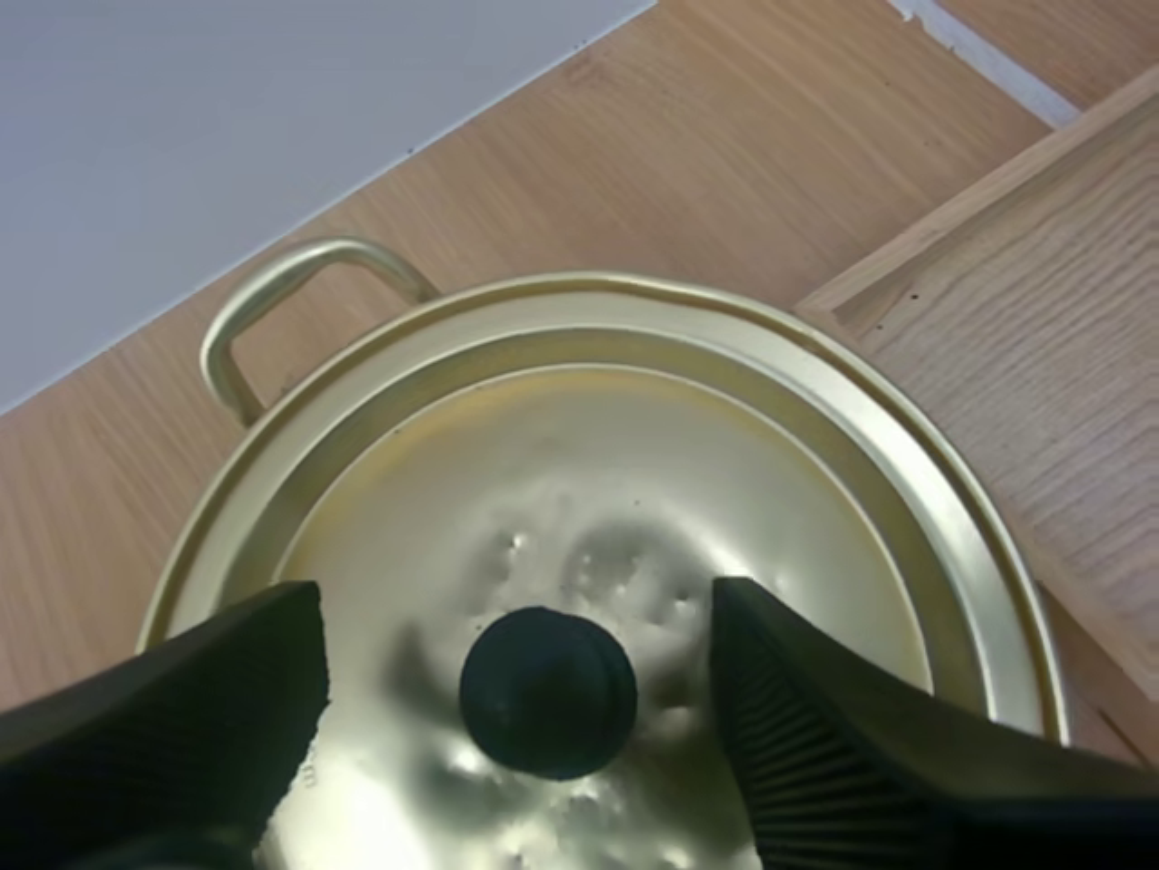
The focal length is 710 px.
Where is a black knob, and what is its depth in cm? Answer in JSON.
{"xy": [549, 695], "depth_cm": 10.5}
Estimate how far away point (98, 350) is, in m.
0.259
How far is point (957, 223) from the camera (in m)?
0.205
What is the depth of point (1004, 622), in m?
0.123
